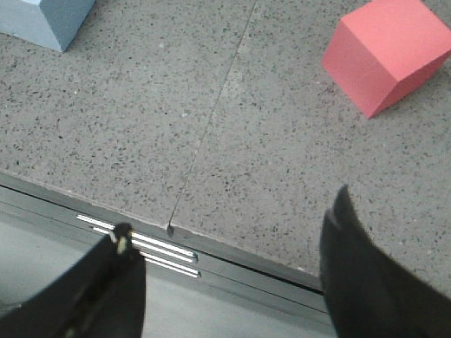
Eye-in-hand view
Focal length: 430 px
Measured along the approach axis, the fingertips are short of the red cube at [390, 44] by 20.3 centimetres.
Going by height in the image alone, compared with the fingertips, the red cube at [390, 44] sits higher.
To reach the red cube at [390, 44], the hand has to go right.
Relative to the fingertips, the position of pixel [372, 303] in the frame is lower.
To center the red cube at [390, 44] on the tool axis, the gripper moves 11.3 centimetres right and 2.5 centimetres up.
